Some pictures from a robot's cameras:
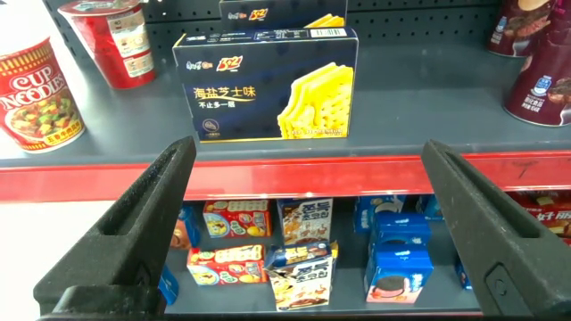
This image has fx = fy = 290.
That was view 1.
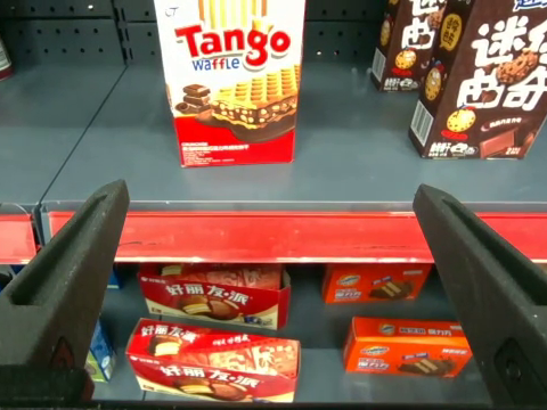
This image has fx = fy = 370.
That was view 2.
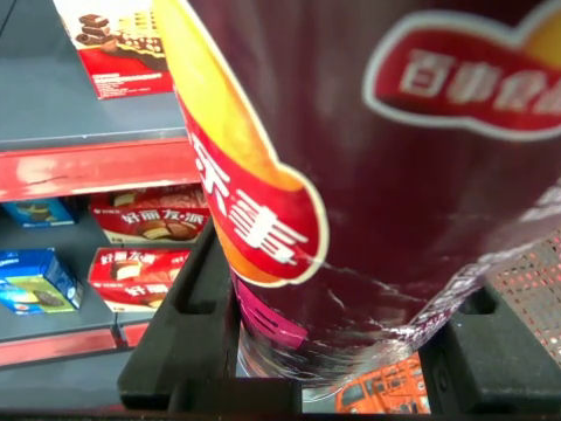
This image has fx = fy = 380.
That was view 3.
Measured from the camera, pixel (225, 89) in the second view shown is 11 inches away.
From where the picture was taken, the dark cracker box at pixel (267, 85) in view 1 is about 11 inches away.
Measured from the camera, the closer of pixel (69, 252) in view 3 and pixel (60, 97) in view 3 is pixel (60, 97) in view 3.
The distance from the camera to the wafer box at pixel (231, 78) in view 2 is 11 inches.
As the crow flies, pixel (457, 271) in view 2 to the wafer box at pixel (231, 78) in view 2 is 9 inches.
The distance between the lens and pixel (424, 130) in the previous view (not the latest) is 14 inches.
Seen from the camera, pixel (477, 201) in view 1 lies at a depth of 3 inches.
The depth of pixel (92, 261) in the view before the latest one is 4 inches.
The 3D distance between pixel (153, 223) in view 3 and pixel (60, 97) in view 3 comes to 14 inches.
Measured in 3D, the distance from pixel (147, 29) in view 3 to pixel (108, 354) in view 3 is 22 inches.
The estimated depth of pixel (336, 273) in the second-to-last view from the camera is 26 inches.
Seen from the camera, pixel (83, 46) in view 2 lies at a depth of 18 inches.
